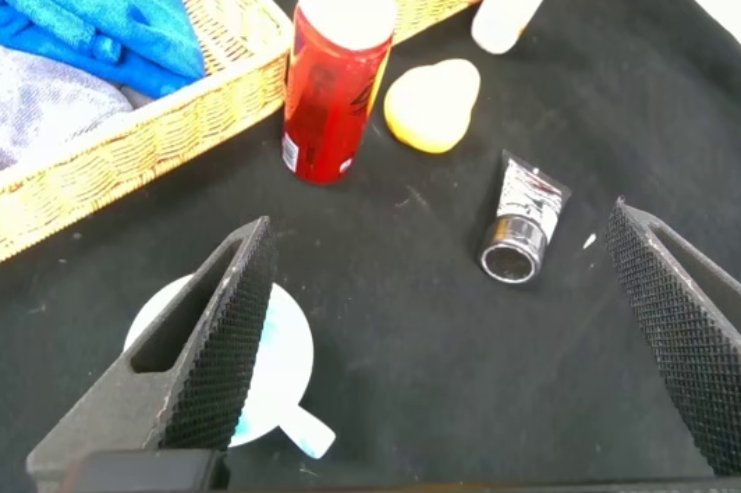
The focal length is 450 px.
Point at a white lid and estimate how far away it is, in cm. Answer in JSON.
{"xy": [350, 17], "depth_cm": 24.1}
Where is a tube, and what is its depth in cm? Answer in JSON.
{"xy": [535, 195], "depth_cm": 38.1}
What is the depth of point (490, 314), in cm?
35.3
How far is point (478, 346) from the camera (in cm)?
33.8
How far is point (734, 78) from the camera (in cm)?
60.2
